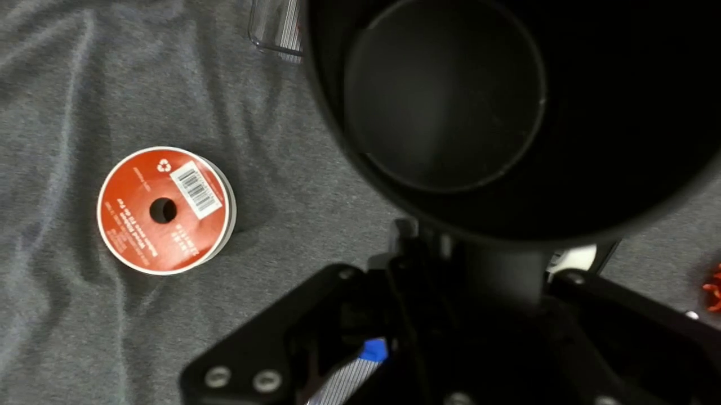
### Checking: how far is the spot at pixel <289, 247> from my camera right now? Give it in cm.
Approximately 35.5 centimetres.

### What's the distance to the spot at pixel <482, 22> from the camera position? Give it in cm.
The spot at pixel <482, 22> sits about 13.6 centimetres away.

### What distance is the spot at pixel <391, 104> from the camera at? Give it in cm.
It's 14.0 centimetres away.

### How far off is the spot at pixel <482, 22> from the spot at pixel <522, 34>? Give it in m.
That's roughly 0.014 metres.

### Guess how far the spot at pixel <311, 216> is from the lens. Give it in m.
It's roughly 0.355 metres from the lens.

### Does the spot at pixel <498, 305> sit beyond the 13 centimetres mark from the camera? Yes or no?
no

